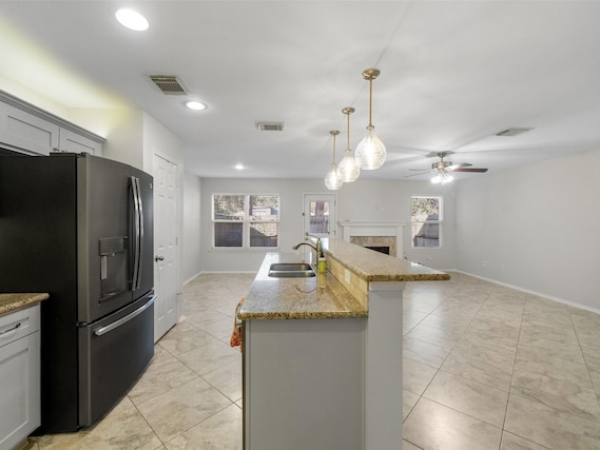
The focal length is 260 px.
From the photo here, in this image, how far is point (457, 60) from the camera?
1874 millimetres

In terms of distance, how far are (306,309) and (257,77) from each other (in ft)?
5.86

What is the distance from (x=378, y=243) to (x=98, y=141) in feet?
20.1

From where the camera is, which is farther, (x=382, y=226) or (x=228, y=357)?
(x=382, y=226)

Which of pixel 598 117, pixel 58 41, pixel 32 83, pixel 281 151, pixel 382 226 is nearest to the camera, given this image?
pixel 58 41

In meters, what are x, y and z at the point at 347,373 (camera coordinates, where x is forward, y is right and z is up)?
(1.42, 0.25, -0.80)

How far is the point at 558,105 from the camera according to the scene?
2582 millimetres

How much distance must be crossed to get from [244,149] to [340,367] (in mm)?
3512

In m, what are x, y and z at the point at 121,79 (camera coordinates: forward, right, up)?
(2.11, -1.44, 1.17)

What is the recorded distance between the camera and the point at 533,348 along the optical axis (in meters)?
2.90

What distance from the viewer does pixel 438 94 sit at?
7.75ft

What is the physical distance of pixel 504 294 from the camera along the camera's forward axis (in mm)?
5024

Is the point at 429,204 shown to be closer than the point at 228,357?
No

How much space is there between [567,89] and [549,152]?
8.64 ft

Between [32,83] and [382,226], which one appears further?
[382,226]

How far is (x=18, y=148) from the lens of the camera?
1810mm

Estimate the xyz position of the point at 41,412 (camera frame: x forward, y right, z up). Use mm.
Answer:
(1664, -1653, -1200)

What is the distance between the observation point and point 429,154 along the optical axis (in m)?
4.38

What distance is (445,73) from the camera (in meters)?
2.03

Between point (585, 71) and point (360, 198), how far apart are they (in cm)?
510

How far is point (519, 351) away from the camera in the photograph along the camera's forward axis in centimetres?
283

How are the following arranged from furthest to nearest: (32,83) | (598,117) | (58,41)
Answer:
(598,117) > (32,83) > (58,41)

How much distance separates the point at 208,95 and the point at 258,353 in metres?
2.17
